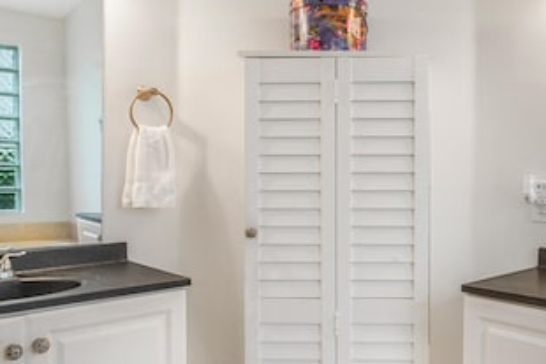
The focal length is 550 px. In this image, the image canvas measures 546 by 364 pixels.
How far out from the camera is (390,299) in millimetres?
1889

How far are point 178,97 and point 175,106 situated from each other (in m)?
0.04

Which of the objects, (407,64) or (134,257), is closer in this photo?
(407,64)

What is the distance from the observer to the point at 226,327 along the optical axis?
237cm

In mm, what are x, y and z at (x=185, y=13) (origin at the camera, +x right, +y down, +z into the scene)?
(-344, -692, 2305)

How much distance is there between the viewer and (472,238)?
2175 millimetres

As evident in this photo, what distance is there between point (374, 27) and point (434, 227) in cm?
86

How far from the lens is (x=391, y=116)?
1.86m

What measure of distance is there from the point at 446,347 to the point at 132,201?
1.38 metres

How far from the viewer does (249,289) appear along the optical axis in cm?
197

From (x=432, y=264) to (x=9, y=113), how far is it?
169 centimetres

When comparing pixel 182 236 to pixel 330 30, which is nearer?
pixel 330 30

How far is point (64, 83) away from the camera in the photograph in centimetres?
218

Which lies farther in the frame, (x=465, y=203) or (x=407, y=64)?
(x=465, y=203)

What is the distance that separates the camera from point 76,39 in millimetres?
2182

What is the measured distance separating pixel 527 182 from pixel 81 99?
5.70 ft

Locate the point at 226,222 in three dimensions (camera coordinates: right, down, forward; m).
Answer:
(-0.18, 0.16, 2.33)

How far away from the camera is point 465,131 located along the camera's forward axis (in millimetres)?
2159

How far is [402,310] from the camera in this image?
1.88 meters

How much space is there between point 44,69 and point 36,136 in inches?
9.8

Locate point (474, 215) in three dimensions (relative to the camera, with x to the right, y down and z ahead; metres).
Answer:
(0.83, 0.14, 2.17)
